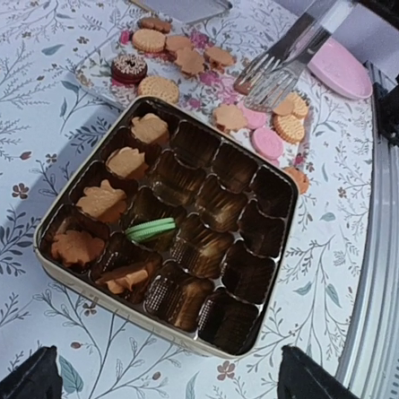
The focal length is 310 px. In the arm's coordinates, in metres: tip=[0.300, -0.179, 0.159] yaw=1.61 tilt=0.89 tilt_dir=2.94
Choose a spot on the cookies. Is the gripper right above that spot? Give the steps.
Cookies: at (160, 88)
Spot straight below the gripper: (117, 347)
Error right in the image ≈ 0.029 m
Error up in the image ≈ 0.276 m
Image right, in the arm's axes = (cos(yaw), sin(yaw)) = (cos(1.61), sin(1.61)) = (-0.039, 0.999)
Image up, in the arm's axes = (-sin(yaw), cos(yaw)) = (-0.999, -0.039)
Move = error right × image right + error up × image up = 0.029 × (-0.039, 0.999) + 0.276 × (-0.999, -0.039) = (-0.277, 0.018) m
Target = tip + move = (0.300, -0.179) + (-0.277, 0.018) = (0.023, -0.161) m
Length of the move = √((-0.277)² + 0.018²) = 0.278 m
Lined up (within 0.02 m)? 0.278 ≥ 0.02, so no
